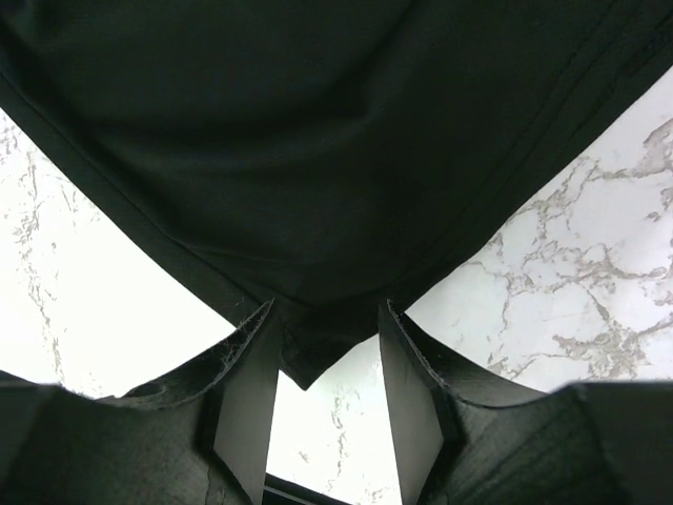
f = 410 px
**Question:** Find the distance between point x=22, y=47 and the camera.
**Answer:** 15.4 cm

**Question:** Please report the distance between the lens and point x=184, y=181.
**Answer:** 16.2 cm

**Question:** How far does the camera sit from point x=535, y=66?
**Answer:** 13.6 cm

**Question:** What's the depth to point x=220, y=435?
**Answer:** 6.8 cm

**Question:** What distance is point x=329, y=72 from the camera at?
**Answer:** 14.6 cm

